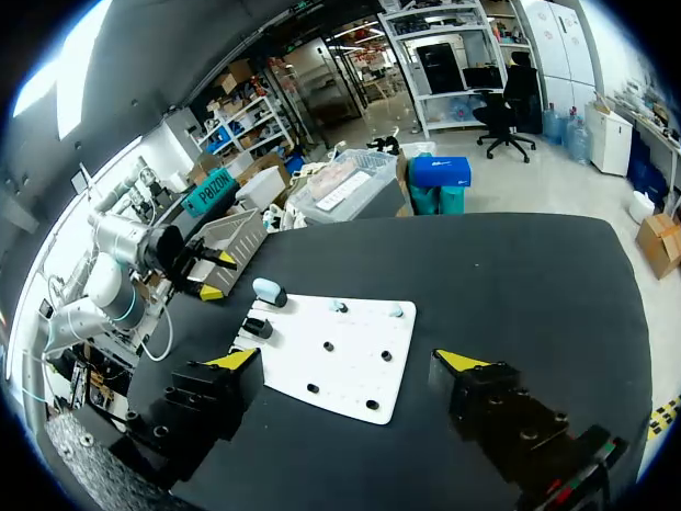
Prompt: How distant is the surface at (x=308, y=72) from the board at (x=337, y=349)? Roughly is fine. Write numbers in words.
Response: six hundred eight centimetres

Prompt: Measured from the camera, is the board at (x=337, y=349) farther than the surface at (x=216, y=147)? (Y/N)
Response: N

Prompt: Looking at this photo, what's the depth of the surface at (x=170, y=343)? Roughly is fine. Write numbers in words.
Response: forty-six centimetres

